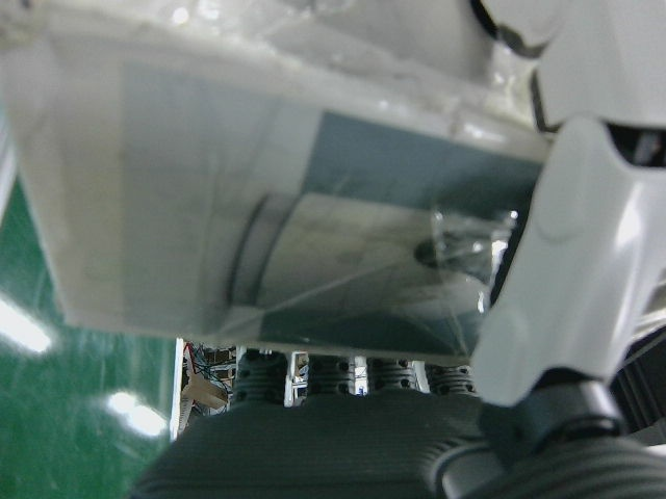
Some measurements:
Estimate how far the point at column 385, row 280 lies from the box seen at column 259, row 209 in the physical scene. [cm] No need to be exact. 3 cm
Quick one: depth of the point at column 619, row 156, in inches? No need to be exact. 3 in
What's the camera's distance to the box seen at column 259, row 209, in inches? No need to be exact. 4 in
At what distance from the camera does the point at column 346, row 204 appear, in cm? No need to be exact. 9 cm
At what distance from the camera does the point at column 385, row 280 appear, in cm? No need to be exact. 11 cm
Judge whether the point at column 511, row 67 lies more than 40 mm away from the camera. yes
